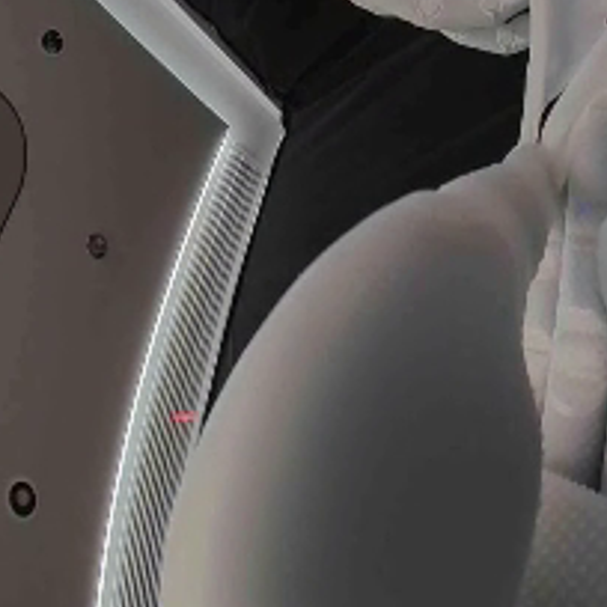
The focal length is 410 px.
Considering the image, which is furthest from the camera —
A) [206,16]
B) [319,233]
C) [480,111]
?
[206,16]

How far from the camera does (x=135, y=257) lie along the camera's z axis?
1242 millimetres

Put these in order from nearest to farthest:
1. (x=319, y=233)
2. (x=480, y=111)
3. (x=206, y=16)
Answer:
(x=480, y=111) < (x=319, y=233) < (x=206, y=16)

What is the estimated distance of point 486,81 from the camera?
763 mm

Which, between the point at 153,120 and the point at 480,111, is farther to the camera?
the point at 153,120

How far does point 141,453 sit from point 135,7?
3.852ft

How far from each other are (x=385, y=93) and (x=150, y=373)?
95.3 cm

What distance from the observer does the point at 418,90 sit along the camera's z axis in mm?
964

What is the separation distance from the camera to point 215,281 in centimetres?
138.6

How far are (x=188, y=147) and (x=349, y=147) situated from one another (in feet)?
1.943

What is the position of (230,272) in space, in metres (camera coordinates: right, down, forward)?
(-0.254, -0.083, 1.425)

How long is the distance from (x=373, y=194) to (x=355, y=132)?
26.1 cm

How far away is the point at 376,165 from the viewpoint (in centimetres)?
99.6

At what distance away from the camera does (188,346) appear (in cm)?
130.3

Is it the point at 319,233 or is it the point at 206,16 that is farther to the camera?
the point at 206,16

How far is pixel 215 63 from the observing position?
1.484 metres

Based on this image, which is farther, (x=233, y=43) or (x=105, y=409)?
(x=233, y=43)

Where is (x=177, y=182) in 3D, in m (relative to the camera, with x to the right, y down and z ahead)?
(-0.436, -0.310, 1.351)

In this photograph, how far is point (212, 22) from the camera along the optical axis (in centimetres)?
147.4

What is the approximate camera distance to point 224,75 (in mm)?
1504

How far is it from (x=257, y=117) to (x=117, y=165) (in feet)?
1.897

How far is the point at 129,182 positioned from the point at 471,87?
1.034 metres

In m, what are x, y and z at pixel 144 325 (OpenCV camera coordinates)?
(-0.488, 0.056, 1.232)
